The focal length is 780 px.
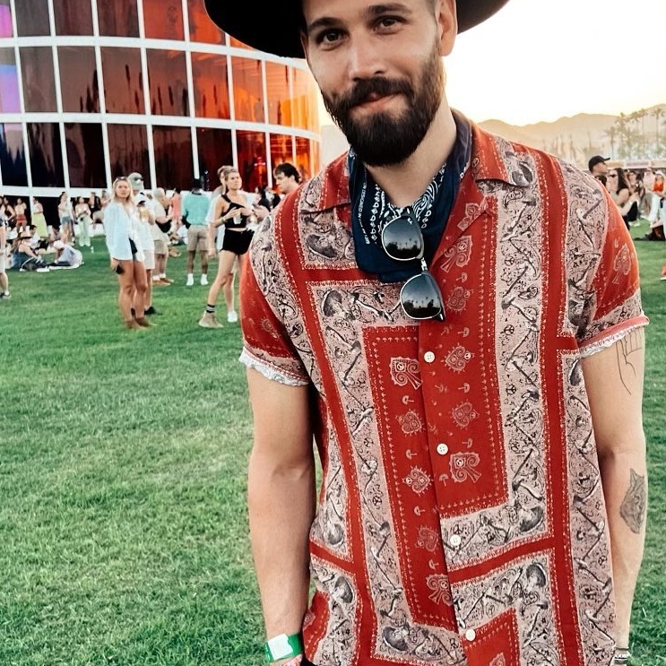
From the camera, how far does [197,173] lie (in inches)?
1520

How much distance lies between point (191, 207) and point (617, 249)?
14.2 meters

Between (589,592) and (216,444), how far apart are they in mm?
4907

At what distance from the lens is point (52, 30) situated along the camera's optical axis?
120ft

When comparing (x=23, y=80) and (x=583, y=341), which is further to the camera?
(x=23, y=80)

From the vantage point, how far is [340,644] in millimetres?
1534

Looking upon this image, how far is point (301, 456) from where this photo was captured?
173cm

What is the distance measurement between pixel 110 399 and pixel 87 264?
580 inches

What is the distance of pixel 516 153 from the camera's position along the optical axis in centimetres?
154

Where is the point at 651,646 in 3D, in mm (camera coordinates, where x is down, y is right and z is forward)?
(1333, 1353, 3311)

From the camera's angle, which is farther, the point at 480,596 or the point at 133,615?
the point at 133,615

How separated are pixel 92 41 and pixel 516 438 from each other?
39588 mm

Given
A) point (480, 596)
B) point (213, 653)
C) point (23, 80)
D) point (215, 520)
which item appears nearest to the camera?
point (480, 596)

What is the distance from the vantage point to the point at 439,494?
4.70 feet

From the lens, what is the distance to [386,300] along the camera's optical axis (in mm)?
1483

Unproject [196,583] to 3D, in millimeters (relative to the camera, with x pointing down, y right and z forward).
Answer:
(1287, -697, 4102)

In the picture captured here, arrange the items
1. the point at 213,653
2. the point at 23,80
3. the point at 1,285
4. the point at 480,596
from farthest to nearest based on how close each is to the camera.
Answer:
the point at 23,80 > the point at 1,285 > the point at 213,653 > the point at 480,596

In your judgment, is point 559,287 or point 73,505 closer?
point 559,287

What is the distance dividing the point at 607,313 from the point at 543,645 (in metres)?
0.63

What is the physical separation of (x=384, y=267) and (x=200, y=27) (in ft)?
132

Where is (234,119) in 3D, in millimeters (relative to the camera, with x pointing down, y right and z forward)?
(-10804, -4977, 39674)

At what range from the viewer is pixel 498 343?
1.44m

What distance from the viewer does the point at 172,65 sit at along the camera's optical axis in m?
37.9
